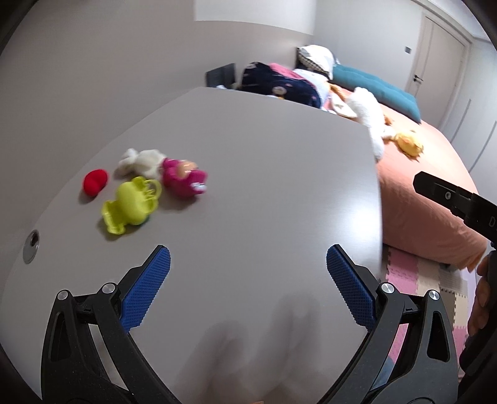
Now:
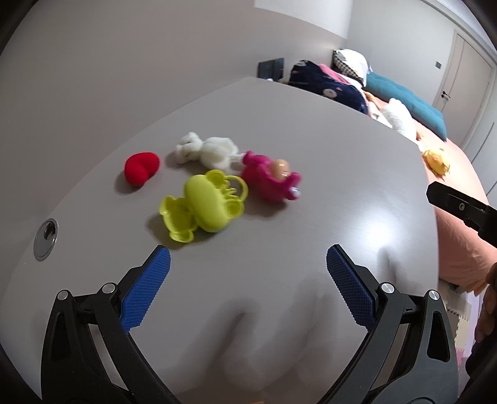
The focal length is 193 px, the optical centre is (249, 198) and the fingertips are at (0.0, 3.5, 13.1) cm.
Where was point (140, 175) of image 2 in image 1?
[94, 188]
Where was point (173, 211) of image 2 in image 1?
[112, 212]
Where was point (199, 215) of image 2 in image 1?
[124, 212]
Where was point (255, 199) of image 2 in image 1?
[171, 197]
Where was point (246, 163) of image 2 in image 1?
[164, 168]
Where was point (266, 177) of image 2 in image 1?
[172, 177]
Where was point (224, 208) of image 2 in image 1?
[142, 205]
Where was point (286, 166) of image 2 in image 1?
[191, 166]
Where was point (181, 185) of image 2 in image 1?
[115, 191]
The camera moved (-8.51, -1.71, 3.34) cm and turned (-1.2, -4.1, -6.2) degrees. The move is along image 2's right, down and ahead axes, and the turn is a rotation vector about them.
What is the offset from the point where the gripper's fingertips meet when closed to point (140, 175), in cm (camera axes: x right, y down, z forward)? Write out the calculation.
Match in image 1: (94, 188)
Lens distortion: too large to triangulate
Depth ≈ 19.5 cm
Right of the camera ≈ -12.5 cm
Down from the camera ≈ -2.6 cm
From the fingertips = (right, down, depth) - fingertips = (-12.5, -2.6, 19.5) - (0.0, 3.5, 13.1) = (-12.5, -6.1, 6.4) cm
If I closed now, would that point be between the fingertips? no
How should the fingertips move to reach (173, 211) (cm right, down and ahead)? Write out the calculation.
Match in image 1: (112, 212)
Lens distortion: too large to triangulate
Depth ≈ 17.0 cm
Right of the camera ≈ -7.1 cm
Down from the camera ≈ 1.3 cm
From the fingertips = (right, down, depth) - fingertips = (-7.1, 1.3, 17.0) - (0.0, 3.5, 13.1) = (-7.1, -2.2, 3.9) cm
If I closed now, would that point be between the fingertips? no
